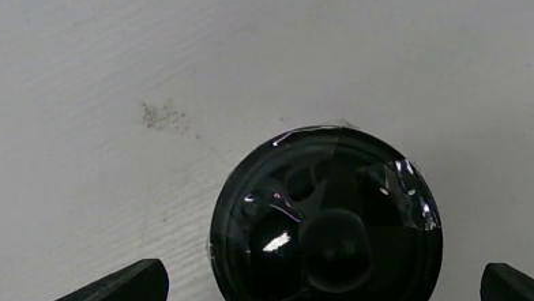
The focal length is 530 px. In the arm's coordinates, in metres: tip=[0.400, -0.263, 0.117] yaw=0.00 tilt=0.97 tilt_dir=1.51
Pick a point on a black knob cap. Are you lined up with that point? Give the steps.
Black knob cap: at (326, 234)
Spot straight below the gripper: (323, 273)
Offset right in the image ≈ -0.001 m
Offset up in the image ≈ 0.009 m
Image right, in the arm's axes = (cos(yaw), sin(yaw)) = (cos(0.00), sin(0.00)) = (1.000, 0.000)
Image up, in the arm's axes = (-sin(yaw), cos(yaw)) = (0.000, 1.000)
Move = offset right × image right + offset up × image up = -0.001 × (1.000, 0.000) + 0.009 × (0.000, 1.000) = (-0.001, 0.009) m
Target = tip + move = (0.400, -0.263) + (-0.001, 0.009) = (0.399, -0.254) m
Distance to move = √((-0.001)² + 0.009²) = 0.009 m
Lined up (within 0.02 m)? 0.009 < 0.02, so yes
